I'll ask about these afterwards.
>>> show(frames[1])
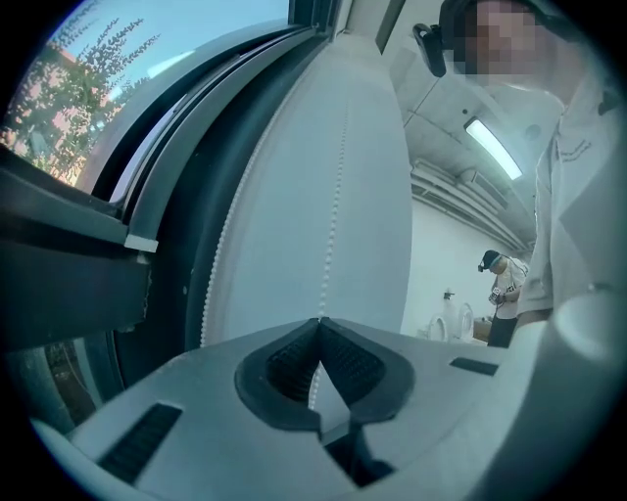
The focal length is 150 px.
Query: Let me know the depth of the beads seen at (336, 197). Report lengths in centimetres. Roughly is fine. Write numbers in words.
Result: eighteen centimetres
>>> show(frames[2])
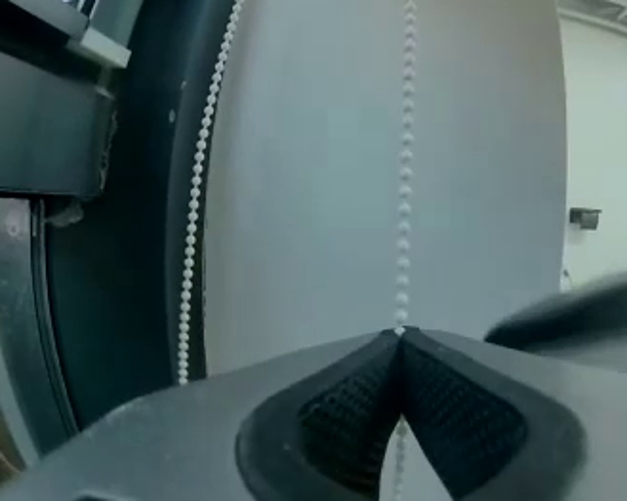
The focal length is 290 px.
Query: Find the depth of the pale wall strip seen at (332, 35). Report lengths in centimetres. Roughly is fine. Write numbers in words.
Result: fifteen centimetres
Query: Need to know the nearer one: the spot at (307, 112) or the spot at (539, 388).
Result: the spot at (539, 388)
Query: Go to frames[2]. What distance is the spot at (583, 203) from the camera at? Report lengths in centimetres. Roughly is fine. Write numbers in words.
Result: one hundred twenty-two centimetres
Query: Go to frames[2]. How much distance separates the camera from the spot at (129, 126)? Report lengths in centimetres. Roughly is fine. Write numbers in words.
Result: sixteen centimetres
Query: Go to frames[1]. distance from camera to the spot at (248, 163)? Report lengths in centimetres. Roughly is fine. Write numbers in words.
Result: sixteen centimetres
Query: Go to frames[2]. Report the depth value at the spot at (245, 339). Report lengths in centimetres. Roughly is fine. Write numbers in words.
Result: twenty centimetres
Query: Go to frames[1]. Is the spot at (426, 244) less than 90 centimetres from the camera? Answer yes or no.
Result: no
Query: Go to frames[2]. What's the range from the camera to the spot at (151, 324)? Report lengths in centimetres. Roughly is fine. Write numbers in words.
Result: seventeen centimetres
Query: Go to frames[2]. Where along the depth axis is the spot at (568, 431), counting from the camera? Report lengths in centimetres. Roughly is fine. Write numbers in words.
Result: four centimetres
